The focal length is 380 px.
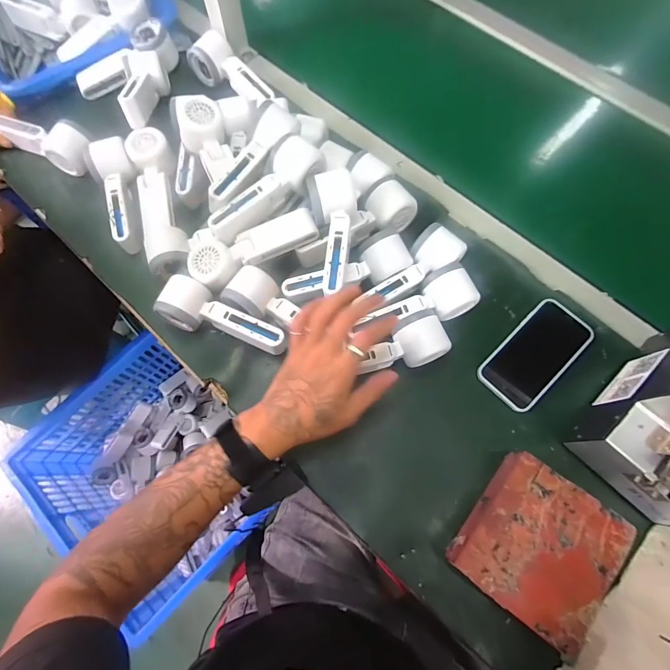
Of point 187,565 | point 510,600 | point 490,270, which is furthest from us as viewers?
point 187,565

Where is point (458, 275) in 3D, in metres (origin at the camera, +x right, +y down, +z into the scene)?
(0.149, -0.071, 0.475)

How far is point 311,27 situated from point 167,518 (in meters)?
0.903

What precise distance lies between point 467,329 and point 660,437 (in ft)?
0.699

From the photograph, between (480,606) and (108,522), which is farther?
(480,606)

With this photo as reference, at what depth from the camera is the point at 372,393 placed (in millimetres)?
395

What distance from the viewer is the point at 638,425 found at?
15.24 inches

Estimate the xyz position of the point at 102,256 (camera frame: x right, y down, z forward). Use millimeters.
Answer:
(-324, -109, 521)

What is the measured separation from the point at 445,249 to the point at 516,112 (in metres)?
0.460

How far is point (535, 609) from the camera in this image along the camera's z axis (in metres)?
0.369

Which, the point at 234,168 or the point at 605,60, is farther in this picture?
the point at 605,60

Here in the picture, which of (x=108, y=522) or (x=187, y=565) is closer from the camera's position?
(x=108, y=522)

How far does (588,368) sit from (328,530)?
1.337ft

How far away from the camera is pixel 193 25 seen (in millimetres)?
655

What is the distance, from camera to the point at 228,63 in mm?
591

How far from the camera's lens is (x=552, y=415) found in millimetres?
459

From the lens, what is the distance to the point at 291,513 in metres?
0.556

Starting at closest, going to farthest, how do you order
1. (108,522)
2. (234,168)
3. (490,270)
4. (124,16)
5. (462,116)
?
(108,522), (234,168), (490,270), (124,16), (462,116)

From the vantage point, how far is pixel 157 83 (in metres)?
0.576

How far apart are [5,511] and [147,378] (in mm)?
590

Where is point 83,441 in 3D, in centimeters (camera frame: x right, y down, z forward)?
(-61.3, 26.0, 88.6)

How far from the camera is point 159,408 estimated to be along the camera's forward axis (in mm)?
976

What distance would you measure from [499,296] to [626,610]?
36.6 centimetres
